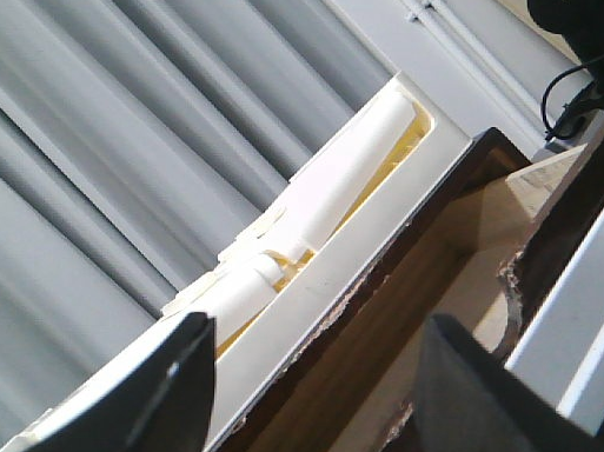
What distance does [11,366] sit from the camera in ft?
2.410

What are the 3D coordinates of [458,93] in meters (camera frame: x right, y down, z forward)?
(0.299, -0.253, 1.088)

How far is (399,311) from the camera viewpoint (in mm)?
454

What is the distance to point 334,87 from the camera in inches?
40.70

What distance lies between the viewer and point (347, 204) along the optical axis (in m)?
0.353

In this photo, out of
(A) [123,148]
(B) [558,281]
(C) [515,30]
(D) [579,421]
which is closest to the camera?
(D) [579,421]

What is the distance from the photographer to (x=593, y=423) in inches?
7.74

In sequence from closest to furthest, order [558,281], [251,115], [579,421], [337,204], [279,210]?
[579,421], [558,281], [337,204], [279,210], [251,115]

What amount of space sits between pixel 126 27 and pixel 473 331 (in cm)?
72.0

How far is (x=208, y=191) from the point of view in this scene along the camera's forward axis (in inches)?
33.59

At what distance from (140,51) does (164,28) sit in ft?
0.217

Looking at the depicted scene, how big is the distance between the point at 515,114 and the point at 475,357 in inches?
43.19

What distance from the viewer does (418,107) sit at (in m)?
0.395

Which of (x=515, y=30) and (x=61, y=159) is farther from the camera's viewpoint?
(x=515, y=30)

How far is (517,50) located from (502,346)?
1.055m

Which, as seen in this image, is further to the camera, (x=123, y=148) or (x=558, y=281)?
(x=123, y=148)

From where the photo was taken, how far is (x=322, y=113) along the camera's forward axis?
0.997 m

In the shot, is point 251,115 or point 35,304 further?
point 251,115

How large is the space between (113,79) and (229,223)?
269 millimetres

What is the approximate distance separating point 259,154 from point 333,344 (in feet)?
2.062

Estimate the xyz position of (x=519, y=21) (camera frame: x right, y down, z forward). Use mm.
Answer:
(445, -417, 1157)

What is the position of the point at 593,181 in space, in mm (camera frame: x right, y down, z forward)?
(134, -20, 264)

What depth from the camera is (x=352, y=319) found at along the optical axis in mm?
328
